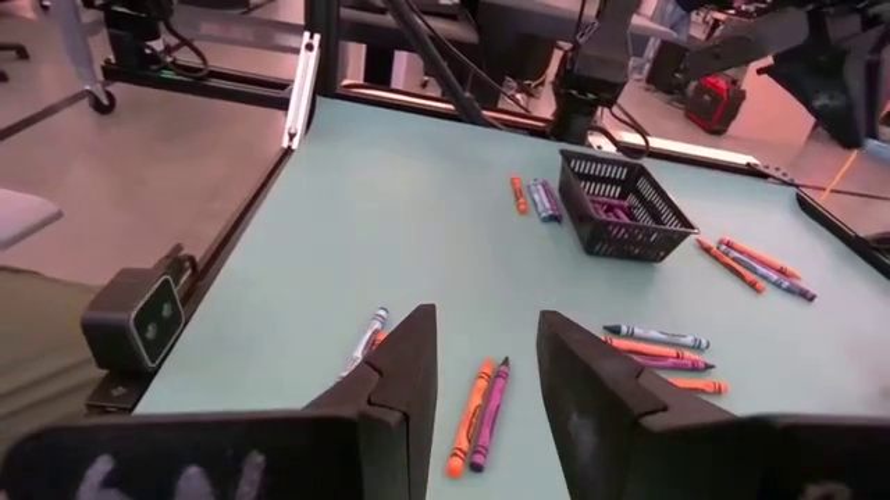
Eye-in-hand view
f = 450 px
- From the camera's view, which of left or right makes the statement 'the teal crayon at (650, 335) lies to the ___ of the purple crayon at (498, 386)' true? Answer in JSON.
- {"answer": "right"}
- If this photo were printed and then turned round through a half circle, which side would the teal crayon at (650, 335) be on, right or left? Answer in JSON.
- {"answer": "left"}
